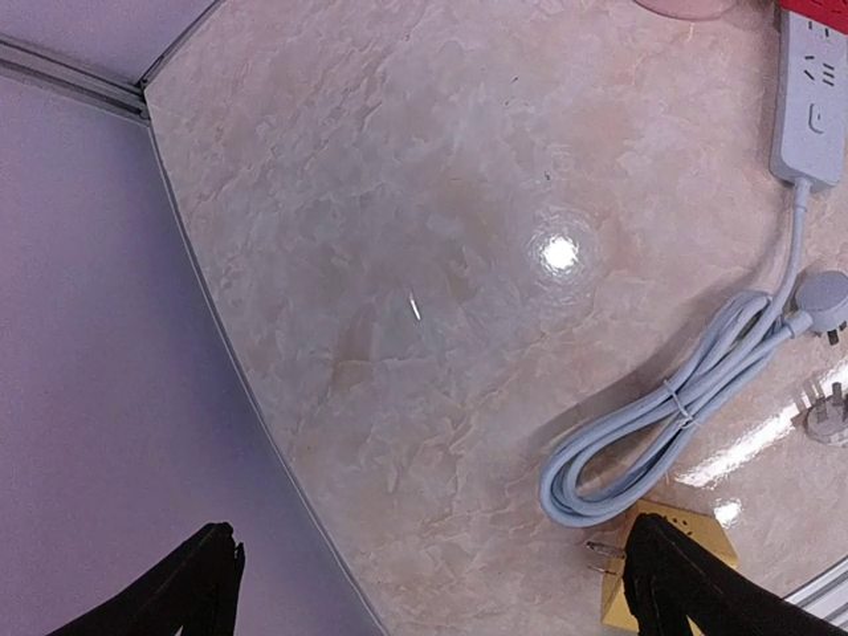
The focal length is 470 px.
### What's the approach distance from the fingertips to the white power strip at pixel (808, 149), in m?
0.150 m

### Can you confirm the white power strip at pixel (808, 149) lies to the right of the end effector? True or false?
true

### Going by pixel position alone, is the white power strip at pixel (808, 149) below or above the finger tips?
above

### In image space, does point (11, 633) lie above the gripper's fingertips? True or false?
false

